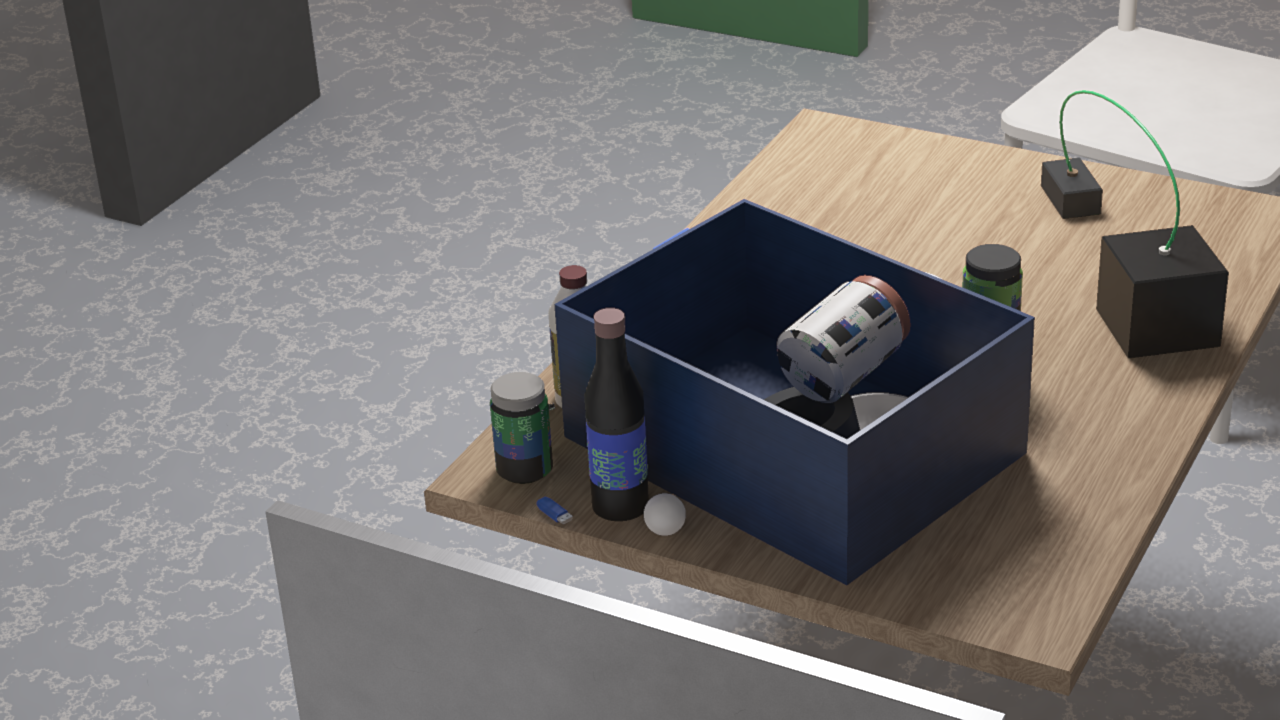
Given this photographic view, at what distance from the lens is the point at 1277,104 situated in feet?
11.376

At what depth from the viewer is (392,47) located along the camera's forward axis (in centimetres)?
489.5

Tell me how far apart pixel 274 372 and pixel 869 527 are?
1799 mm

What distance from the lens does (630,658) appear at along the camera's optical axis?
6.623 ft

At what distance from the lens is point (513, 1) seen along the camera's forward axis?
16.649ft

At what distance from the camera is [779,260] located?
2.553 metres

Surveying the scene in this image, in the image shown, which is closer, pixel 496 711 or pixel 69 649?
pixel 496 711

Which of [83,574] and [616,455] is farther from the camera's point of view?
[83,574]

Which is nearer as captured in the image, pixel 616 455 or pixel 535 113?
pixel 616 455

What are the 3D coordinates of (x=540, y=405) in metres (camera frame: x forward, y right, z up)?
(2.363, -0.104, -0.048)

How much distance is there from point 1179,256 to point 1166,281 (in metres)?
0.053

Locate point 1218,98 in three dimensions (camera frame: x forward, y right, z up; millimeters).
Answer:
(3494, 894, 404)

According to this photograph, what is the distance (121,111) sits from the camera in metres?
4.133

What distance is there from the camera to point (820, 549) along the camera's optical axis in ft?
7.346

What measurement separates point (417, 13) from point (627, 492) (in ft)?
9.544

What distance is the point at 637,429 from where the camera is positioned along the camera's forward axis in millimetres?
2290

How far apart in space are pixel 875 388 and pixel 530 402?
0.415 meters

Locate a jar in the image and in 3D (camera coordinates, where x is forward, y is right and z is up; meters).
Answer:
[521, 428], at (2.359, -0.124, -0.071)
